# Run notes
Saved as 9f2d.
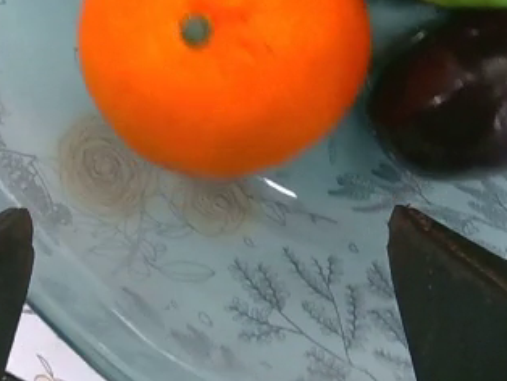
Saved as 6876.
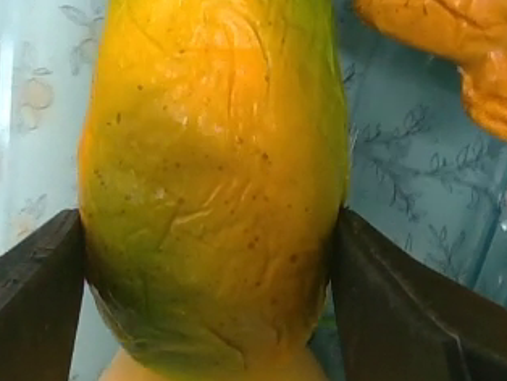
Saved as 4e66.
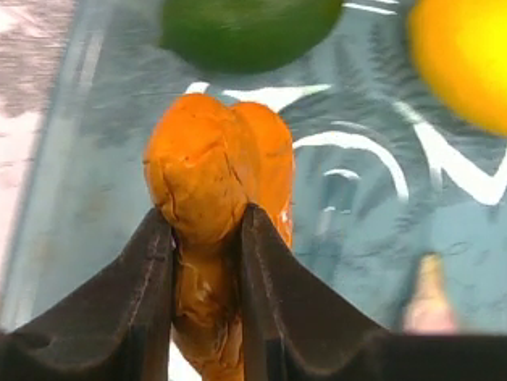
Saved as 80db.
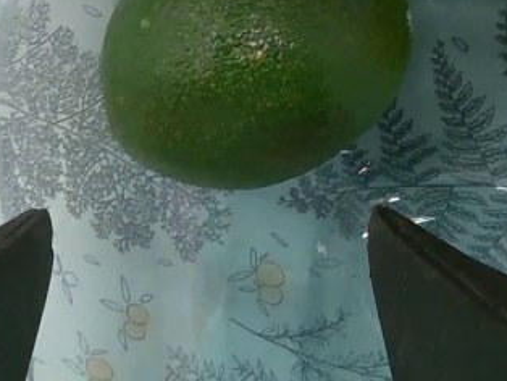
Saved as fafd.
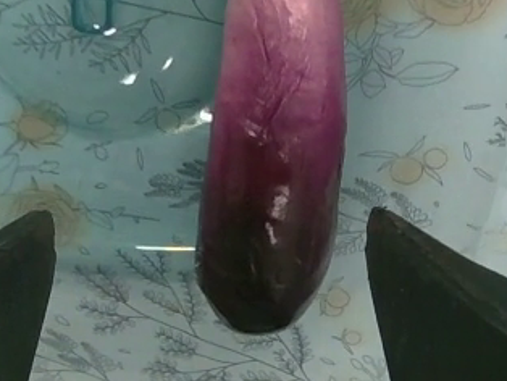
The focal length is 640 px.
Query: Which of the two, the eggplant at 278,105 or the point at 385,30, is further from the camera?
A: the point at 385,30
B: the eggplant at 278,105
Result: A
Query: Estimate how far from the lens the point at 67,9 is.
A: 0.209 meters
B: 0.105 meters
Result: A
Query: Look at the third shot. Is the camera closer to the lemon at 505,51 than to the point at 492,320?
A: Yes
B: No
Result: A
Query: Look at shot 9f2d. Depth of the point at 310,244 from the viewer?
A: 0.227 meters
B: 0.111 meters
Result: A
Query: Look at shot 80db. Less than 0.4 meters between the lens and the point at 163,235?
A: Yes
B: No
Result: A
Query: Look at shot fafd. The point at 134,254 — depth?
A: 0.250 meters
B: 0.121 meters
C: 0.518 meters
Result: A
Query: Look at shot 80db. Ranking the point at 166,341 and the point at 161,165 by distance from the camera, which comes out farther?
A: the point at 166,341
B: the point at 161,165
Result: A
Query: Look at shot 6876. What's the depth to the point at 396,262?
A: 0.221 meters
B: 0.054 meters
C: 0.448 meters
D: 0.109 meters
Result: D
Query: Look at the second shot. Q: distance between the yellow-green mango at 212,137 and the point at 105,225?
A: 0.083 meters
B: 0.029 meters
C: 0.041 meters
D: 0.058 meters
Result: B
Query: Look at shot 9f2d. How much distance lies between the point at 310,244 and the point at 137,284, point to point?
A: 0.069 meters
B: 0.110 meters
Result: A
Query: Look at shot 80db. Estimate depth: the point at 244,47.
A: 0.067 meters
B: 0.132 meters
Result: B
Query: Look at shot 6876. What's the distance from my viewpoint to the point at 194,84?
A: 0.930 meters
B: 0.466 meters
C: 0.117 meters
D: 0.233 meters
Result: C
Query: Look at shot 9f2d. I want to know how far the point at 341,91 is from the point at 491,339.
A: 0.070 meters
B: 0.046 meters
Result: A
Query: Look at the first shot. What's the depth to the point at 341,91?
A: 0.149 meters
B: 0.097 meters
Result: A
